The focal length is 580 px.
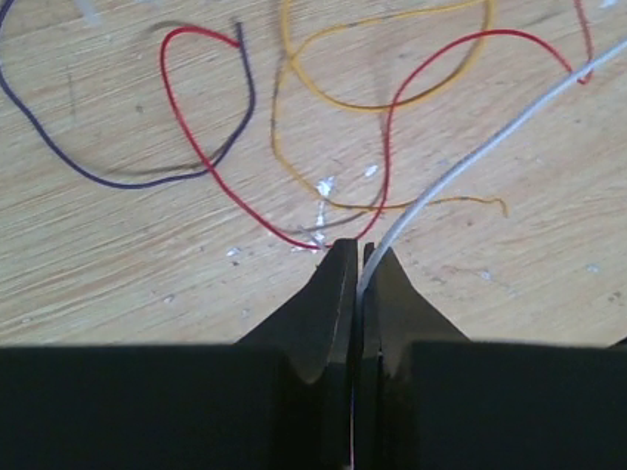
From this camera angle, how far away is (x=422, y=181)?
292 mm

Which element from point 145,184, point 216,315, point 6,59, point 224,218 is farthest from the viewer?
point 216,315

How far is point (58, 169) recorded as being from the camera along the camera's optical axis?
23.0 cm

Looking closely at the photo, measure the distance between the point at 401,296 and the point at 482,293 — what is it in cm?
25.4

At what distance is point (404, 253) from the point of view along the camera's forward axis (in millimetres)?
308

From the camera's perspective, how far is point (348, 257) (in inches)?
4.96

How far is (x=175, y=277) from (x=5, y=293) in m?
0.07

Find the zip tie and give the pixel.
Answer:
(550, 93)

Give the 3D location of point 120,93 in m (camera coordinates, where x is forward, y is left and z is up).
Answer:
(0.226, 0.074, 0.055)

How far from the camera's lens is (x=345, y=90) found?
0.842 feet

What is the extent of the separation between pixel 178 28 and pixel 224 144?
0.05 meters

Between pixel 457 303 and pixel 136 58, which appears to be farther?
pixel 457 303

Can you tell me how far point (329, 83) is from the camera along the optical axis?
253 mm

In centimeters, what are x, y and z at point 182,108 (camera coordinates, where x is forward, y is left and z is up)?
(23.6, 5.3, 5.2)

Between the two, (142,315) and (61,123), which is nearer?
(61,123)

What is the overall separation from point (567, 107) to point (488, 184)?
0.06 metres

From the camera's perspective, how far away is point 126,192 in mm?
243

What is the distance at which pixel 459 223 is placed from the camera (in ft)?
1.02
